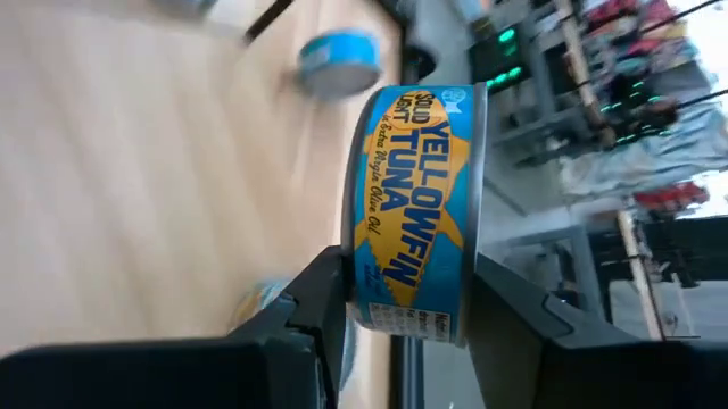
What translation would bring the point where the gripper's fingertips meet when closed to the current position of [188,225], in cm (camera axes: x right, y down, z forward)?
(-12.2, -0.4, 12.5)

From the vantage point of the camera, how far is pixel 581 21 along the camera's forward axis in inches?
127.53

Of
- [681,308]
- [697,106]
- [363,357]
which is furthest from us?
[697,106]

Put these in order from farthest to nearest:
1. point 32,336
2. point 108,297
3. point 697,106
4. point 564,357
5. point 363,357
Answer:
point 697,106 > point 363,357 > point 108,297 > point 32,336 > point 564,357

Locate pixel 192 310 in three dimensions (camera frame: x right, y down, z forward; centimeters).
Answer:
(-10.4, 6.5, 22.4)

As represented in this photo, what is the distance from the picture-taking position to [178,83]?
25.3cm

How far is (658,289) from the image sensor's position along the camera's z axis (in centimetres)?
268.5

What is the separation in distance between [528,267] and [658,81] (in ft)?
6.46

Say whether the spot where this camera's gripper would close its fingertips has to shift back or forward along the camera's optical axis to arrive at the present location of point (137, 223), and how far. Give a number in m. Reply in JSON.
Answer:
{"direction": "forward", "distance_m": 0.104}

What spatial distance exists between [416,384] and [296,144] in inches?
11.36

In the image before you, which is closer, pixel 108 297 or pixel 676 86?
pixel 108 297

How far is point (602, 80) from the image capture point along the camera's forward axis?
9.888ft

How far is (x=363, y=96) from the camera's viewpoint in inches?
19.20

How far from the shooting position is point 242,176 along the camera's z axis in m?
0.27

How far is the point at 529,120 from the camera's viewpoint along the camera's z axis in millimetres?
3270

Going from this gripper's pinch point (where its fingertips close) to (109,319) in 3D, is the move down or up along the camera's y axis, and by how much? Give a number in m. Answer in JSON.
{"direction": "down", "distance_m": 0.042}

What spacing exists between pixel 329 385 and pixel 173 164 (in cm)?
20.9

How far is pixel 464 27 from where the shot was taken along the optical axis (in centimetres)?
370.4

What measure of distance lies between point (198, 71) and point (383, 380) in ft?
1.11

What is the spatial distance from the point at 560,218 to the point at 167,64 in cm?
482.4

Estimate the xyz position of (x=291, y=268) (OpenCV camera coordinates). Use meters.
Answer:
(-0.055, 0.050, 0.286)

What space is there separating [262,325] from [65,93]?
8.53 inches

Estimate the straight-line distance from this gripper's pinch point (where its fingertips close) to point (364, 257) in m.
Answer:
0.01

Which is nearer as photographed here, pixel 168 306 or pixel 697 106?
pixel 168 306

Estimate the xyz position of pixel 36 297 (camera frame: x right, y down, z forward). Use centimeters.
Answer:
(-15.4, 4.4, 17.4)

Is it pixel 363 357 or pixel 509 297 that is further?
pixel 363 357

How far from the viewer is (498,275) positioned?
8.5 centimetres
